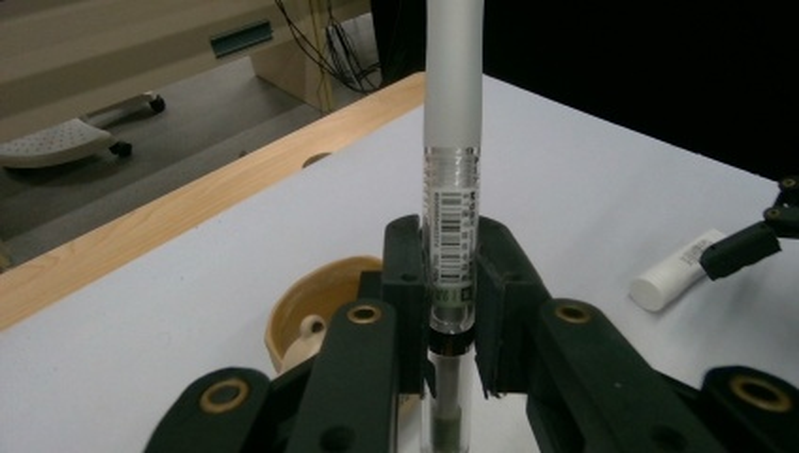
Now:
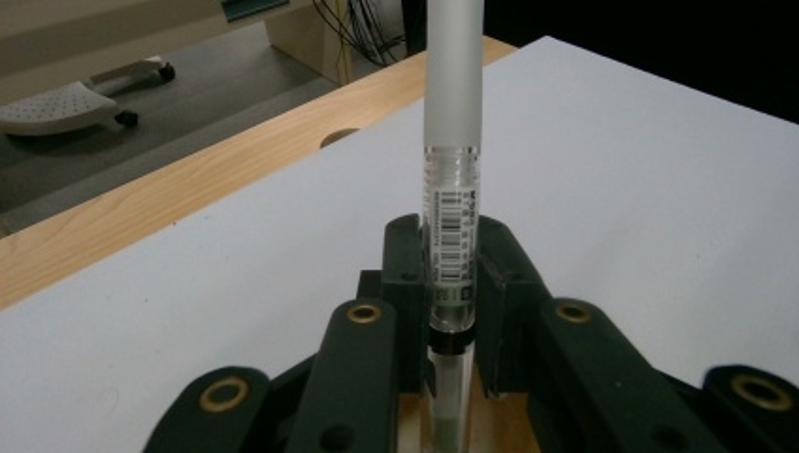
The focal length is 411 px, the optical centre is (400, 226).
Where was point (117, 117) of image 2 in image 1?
[112, 148]
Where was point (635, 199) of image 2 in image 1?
[532, 194]
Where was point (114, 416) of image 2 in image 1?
[171, 347]
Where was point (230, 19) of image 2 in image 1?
[219, 55]
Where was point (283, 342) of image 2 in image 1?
[282, 298]
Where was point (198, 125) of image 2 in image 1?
[189, 152]
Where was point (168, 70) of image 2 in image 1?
[159, 102]
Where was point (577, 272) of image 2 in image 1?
hidden
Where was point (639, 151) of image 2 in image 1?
[540, 161]
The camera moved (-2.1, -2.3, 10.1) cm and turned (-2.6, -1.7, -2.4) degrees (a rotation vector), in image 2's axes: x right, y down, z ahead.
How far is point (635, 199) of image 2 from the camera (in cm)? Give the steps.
Same point in image 1: (532, 194)
Lens distortion: small
Corrected for the turn = (532, 194) rotated by (2.6, 1.7, 2.4) degrees = (548, 181)
Parallax in x = 548 - 635 = -87 px
Pixels from centre = 548 - 400 = 148 px
Depth = (focal length · move right - pixels from centre · move ahead) / parallax = (411 · (-2.1) - 148 · 10.1) / (-87) = (-863.1 - 1494.8) / (-87) = -2357.9 / (-87) = 27.1 cm
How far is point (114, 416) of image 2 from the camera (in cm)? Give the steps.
Same point in image 1: (171, 347)
Lens distortion: small
Corrected for the turn = (171, 347) rotated by (2.6, 1.7, 2.4) degrees = (185, 316)
Parallax in y = 316 - 416 = -100 px
Pixels from centre = 316 - 226 = 90 px
Depth = (focal length · move down - pixels from centre · move ahead) / parallax = (411 · (-2.3) - 90 · 10.1) / (-100) = (-945.3 - 909) / (-100) = -1854.3 / (-100) = 18.5 cm
